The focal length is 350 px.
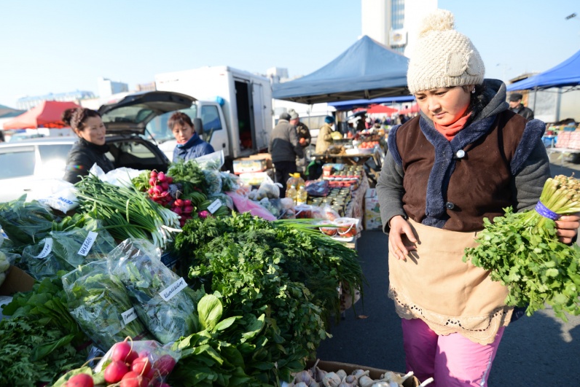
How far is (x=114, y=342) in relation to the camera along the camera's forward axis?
1275 millimetres

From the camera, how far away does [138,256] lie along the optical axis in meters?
1.61

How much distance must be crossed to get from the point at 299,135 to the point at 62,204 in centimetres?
727

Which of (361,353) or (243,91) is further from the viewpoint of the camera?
(243,91)

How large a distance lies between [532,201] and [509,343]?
2.23 metres

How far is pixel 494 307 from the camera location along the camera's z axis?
1.65 metres

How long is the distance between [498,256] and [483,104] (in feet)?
2.21

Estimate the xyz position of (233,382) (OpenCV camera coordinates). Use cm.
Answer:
(-20, 66, 122)

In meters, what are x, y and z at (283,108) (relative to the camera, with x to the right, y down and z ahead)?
(-0.60, -7.07, 28.94)

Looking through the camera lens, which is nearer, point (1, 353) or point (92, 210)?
point (1, 353)

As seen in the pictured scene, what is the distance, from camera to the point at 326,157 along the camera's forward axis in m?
8.97

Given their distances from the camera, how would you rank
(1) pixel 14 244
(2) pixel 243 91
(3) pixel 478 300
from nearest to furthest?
(3) pixel 478 300, (1) pixel 14 244, (2) pixel 243 91

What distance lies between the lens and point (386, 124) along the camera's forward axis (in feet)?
79.5

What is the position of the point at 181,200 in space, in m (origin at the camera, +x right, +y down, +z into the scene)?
(-0.84, 0.05, 2.68)

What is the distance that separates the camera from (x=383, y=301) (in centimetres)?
401

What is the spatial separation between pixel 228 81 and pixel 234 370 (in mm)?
9625

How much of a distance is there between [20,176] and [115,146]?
5.30ft

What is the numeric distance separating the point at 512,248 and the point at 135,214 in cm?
224

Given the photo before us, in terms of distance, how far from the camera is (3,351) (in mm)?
1061

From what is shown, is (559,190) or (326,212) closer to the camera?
(559,190)

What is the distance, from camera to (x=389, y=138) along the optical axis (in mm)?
1892

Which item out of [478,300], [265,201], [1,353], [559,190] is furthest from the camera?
[265,201]

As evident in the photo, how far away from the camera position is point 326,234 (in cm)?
293
